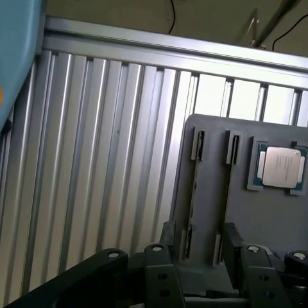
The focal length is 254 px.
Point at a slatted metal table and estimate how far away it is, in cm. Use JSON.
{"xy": [102, 192], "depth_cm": 28.8}
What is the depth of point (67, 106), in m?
0.286
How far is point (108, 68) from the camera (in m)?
0.284
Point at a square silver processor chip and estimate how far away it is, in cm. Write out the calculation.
Location: (283, 166)
Edges: (279, 187), (283, 147)
Apparent span = √((283 − 279)² + (187 − 147)²) = 40 px
Physical span ≈ 4.2 cm
Distance from the camera = focal length × physical span ÷ apparent span = 254 × 4.2 ÷ 40 = 26.7 cm
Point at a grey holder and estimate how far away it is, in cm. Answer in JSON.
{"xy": [276, 225], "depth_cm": 28.4}
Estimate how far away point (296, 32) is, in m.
1.126
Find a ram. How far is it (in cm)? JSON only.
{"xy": [226, 192], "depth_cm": 28.1}
